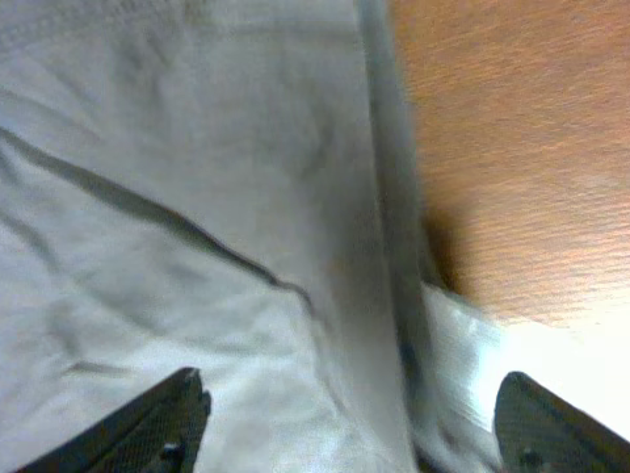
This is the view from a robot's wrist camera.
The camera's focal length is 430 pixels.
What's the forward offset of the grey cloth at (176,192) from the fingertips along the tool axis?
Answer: roughly 9.3 cm
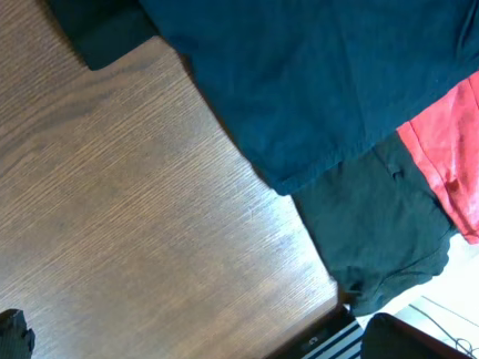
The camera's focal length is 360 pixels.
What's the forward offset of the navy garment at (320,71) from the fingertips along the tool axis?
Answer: roughly 20.3 cm
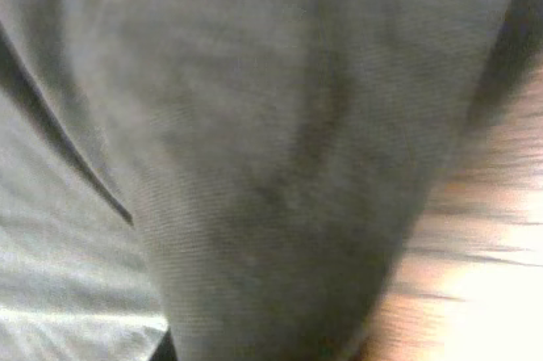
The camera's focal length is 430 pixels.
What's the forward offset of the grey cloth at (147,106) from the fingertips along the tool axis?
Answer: roughly 1.5 cm
